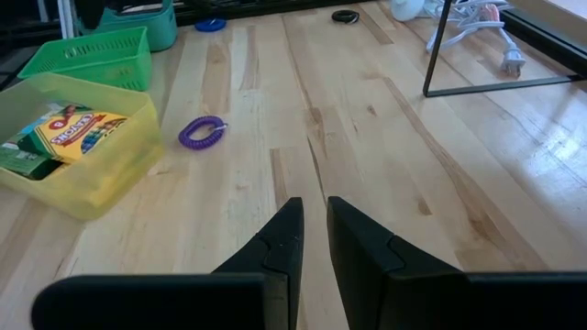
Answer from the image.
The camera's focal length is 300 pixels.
> Can you tell how far pixel (247, 237) is from the camera?
0.252 meters
> Is pixel (47, 272) located more distant from the camera compared to pixel (349, 299)? Write 1 for yes and 0 for no.
1
> How far away does pixel (498, 222) sit from the point where this was shot?
0.243 meters
> How much distance separates the camera from pixel (367, 187)?
0.280 meters
> Depth estimate for pixel (71, 189), please.
0.249 meters
